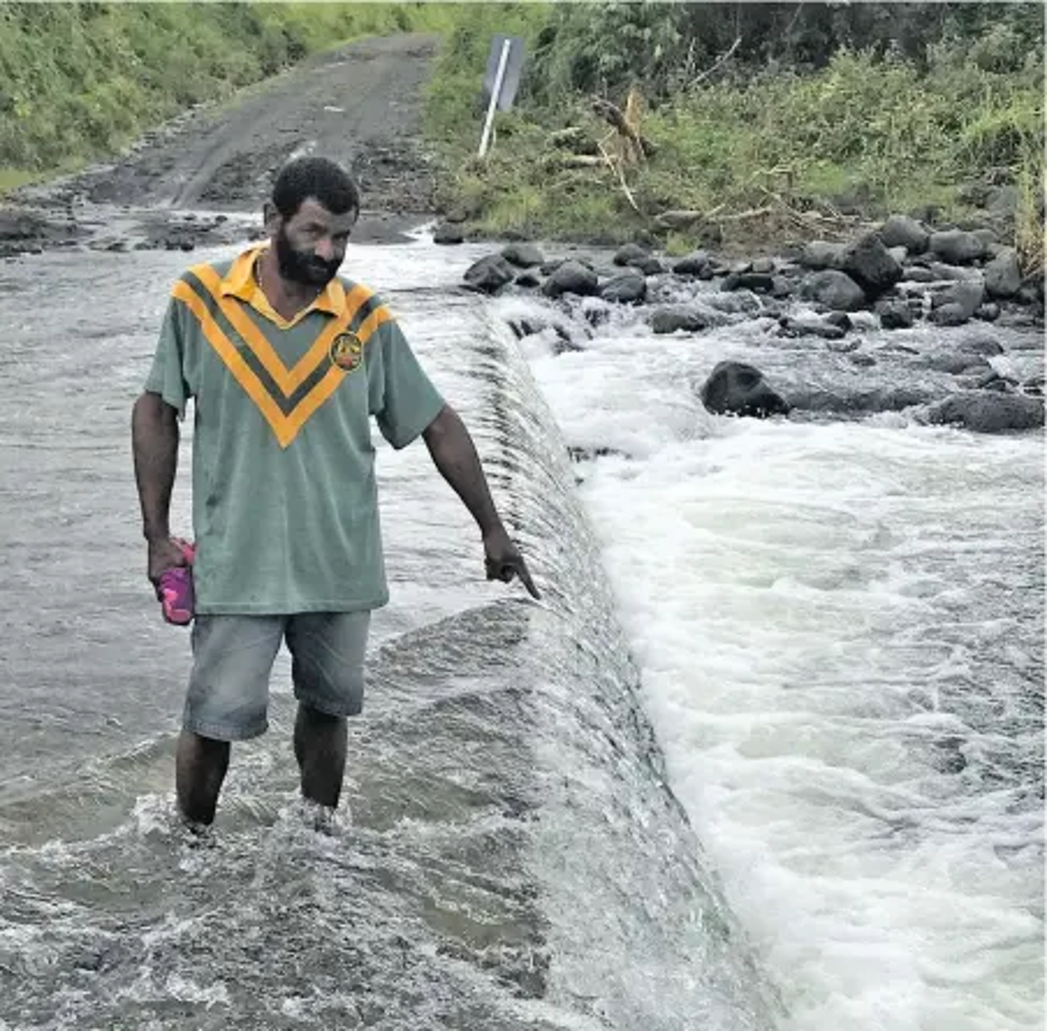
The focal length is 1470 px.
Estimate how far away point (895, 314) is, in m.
14.477
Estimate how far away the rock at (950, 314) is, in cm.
1457.0
